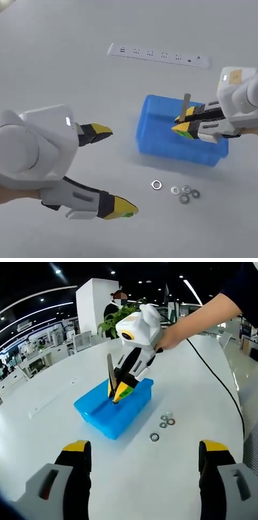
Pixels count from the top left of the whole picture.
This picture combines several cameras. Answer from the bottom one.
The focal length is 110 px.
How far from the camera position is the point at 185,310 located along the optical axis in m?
4.225

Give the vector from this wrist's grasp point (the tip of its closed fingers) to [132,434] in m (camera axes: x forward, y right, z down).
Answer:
(0.103, -0.013, 0.028)

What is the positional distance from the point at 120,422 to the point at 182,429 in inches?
4.97

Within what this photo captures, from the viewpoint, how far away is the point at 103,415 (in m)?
0.268

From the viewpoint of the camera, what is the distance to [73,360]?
0.769 meters

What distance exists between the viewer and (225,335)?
778 millimetres

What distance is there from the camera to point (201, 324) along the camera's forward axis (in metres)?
0.186

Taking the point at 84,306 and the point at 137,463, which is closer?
the point at 137,463

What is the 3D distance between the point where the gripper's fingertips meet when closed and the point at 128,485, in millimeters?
94

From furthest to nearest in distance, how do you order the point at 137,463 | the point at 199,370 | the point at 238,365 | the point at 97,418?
the point at 238,365, the point at 199,370, the point at 97,418, the point at 137,463

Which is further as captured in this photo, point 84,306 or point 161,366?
point 84,306

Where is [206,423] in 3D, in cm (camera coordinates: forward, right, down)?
(19.7, 16.7, 7.3)

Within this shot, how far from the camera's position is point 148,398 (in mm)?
283

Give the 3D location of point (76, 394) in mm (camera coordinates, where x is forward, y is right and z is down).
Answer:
(365, -185, 14)

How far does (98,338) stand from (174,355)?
2662mm

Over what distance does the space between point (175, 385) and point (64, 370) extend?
2.022ft

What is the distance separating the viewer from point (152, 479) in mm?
135

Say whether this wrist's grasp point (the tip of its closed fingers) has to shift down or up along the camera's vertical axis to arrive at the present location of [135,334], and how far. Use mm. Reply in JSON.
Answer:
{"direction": "up", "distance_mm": 156}

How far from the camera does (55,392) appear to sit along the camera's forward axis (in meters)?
0.405

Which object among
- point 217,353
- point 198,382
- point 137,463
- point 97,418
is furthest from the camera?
point 217,353

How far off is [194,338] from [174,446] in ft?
4.356

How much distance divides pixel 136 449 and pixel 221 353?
0.839m

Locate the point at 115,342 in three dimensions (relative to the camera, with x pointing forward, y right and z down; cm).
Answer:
(108.1, -15.0, -49.3)

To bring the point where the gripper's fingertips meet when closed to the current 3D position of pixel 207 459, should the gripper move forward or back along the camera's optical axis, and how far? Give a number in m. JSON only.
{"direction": "back", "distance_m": 0.055}

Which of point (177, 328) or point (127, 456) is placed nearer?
point (127, 456)

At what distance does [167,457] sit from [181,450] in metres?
0.029

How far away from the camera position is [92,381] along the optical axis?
0.425 metres
